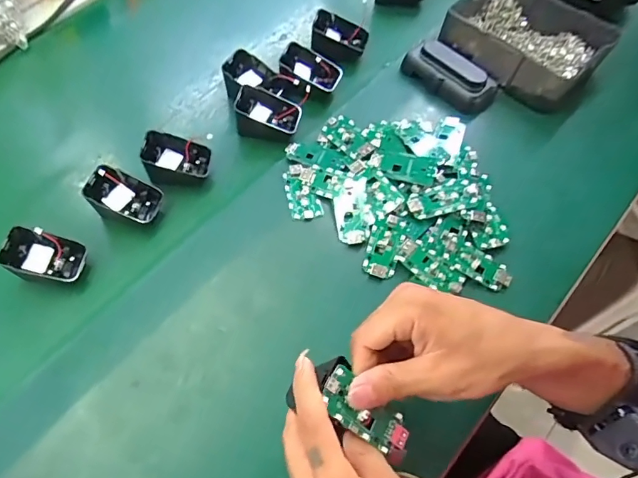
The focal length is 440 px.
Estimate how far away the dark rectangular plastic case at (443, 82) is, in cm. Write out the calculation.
Edges: (409, 50), (491, 104)
Actual span ~ 11.0 cm
Apparent span = sqrt((491 - 409)**2 + (104 - 50)**2) = 98 px
Distance from the camera = focal length * actual span / apparent span = 440 * 11.0 / 98 = 49.4 cm
